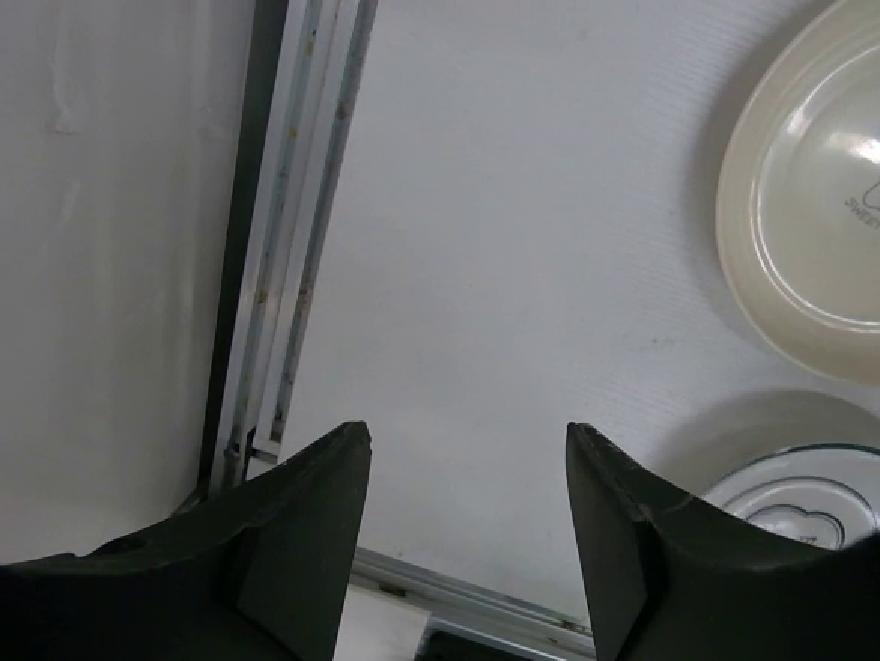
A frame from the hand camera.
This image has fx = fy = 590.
The cream plate seen at 840,199 on the left side of the tool? Yes or no? Answer: no
How far forward, along the gripper's axis, is the cream plate seen at 840,199 from the tips of the jaws? Answer: Something like 6.5 inches.
